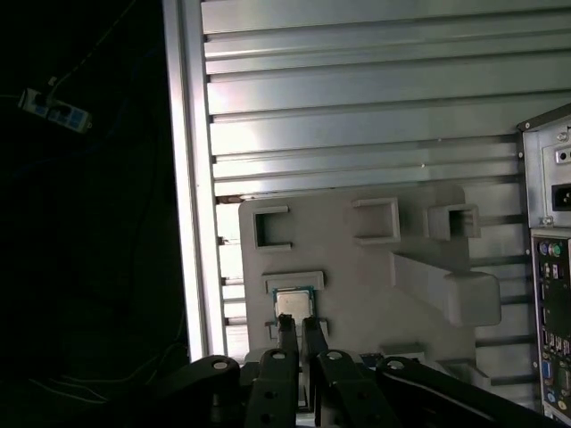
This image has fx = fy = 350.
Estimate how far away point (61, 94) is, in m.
1.183
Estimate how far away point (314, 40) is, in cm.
34.3
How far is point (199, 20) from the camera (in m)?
0.343
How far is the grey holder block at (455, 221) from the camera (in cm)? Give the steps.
Physical size ≈ 4.7 cm
Endpoints: (425, 224), (478, 220)
Apparent size = √((478 - 425)² + (224 - 220)²) = 53 px
Distance = focal length × physical size / apparent size = 350 × 4.7 / 53 = 31.0 cm
